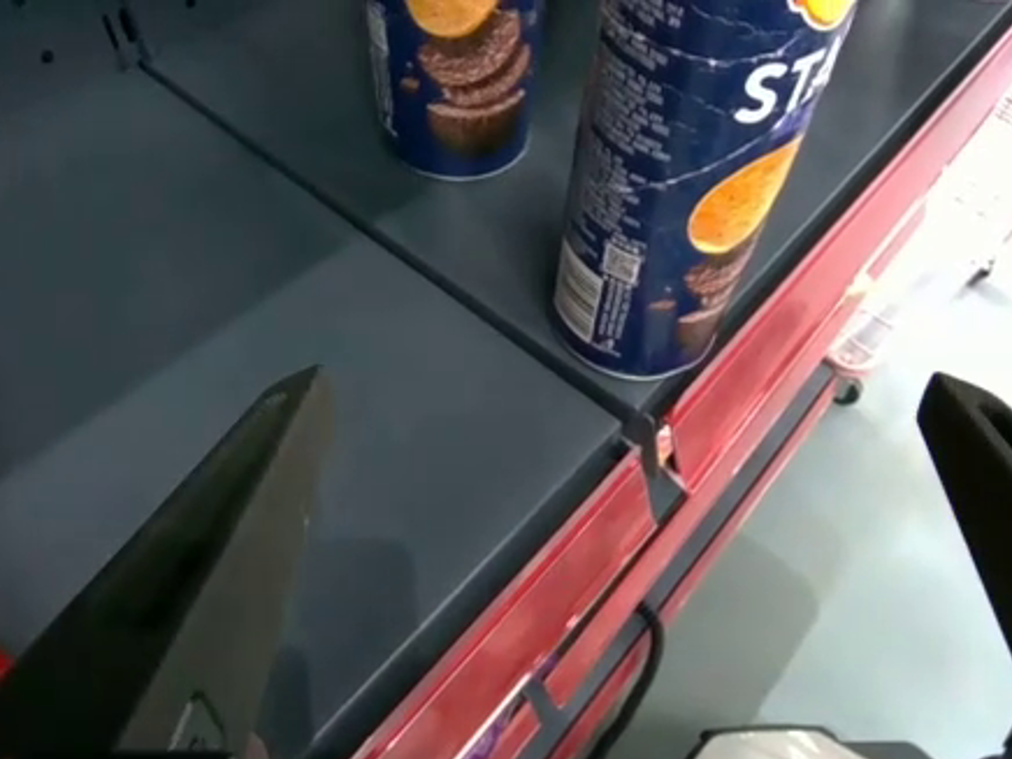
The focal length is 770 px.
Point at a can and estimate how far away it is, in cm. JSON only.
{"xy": [711, 70], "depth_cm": 19.0}
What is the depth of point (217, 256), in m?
0.302
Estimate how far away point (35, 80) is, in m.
0.327
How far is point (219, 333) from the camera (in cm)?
28.2
